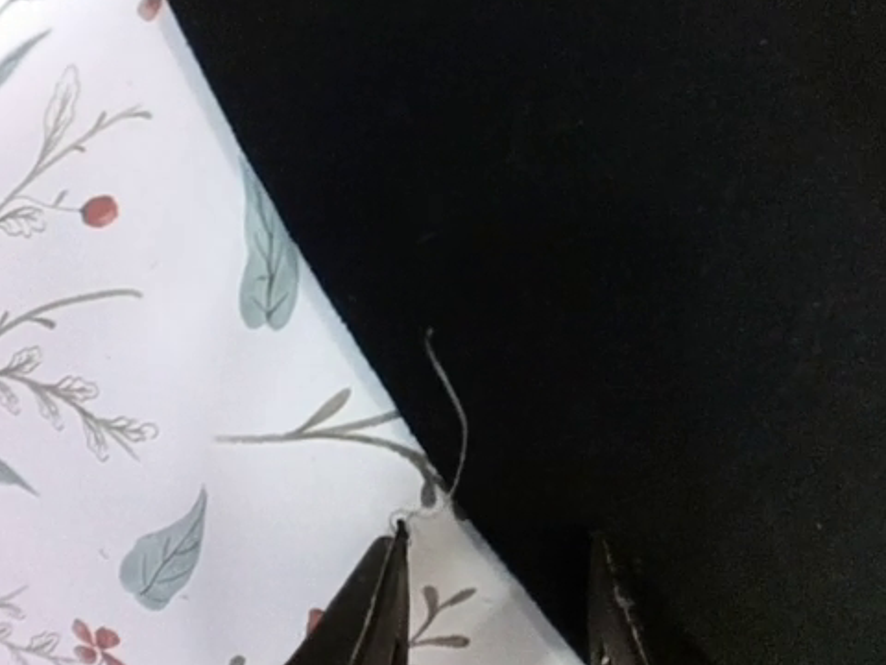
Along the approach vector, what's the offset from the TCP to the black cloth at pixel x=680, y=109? I'd say 0.029 m.
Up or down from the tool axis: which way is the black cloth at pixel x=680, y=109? You'd move up.
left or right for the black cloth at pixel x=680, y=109 Right, judging by the image.
